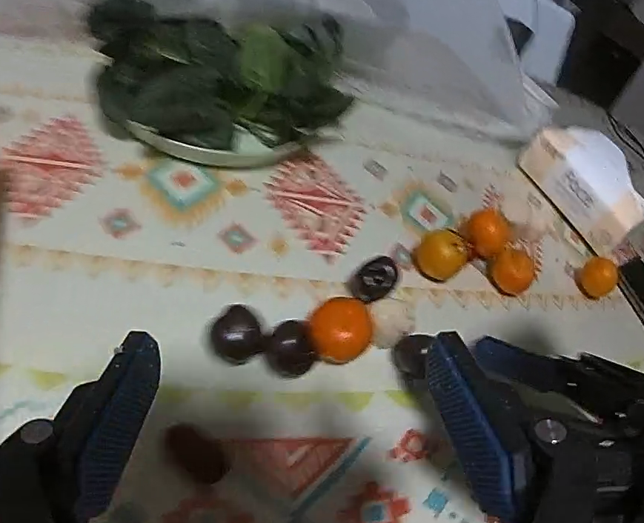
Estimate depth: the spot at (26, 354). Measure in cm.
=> Somewhere near 18.3 cm.
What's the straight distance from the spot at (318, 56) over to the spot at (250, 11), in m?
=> approx 0.106 m
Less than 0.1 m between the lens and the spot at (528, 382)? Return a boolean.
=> false
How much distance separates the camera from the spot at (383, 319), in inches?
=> Its depth is about 10.2 in.
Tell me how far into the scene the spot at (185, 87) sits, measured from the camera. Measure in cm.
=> Approximately 25.9 cm.
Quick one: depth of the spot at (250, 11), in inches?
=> It's roughly 14.7 in from the lens.
